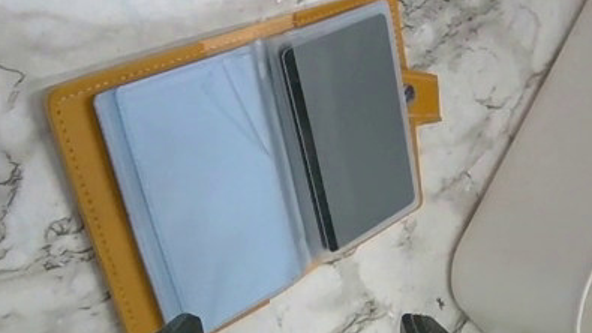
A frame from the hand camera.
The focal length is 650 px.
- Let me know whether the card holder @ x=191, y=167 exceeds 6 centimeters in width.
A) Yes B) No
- A
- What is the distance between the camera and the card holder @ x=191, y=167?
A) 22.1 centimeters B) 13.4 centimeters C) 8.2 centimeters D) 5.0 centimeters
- A
